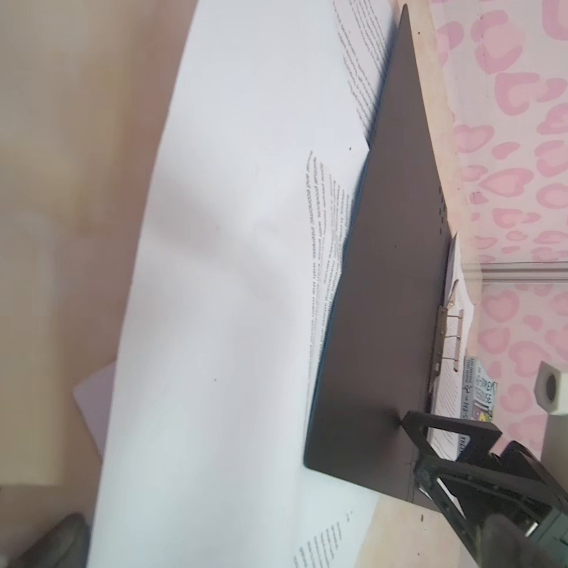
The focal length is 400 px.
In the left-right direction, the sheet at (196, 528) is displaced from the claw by 0.027 metres to the left.
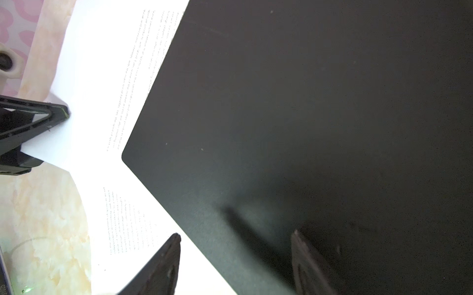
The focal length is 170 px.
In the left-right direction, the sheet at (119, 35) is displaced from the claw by 0.130 metres to the left.
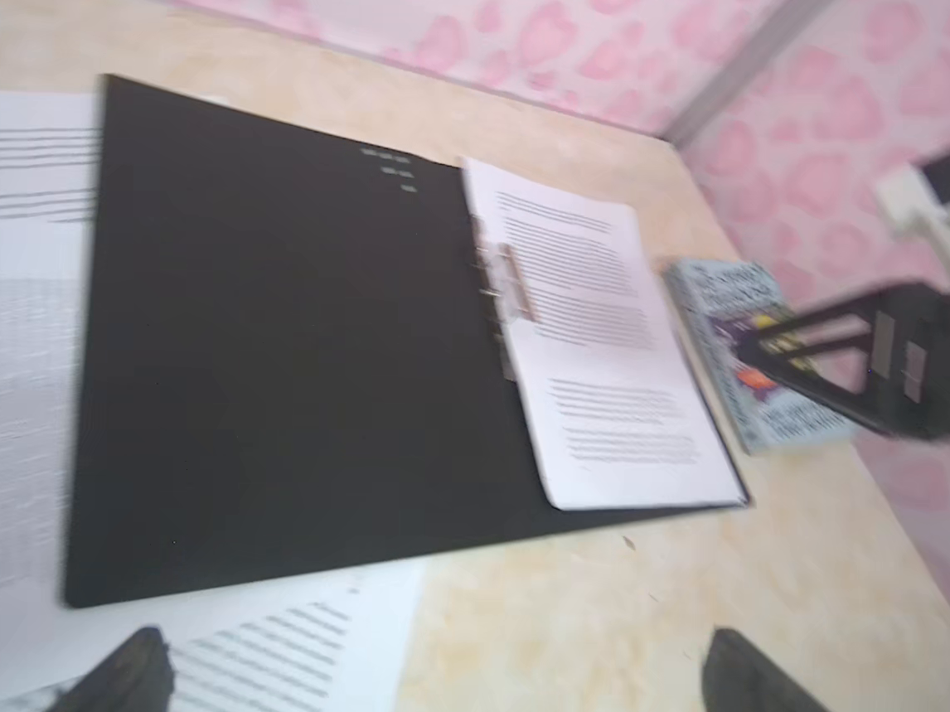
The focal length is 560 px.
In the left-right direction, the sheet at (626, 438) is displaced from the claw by 0.154 metres to the right.
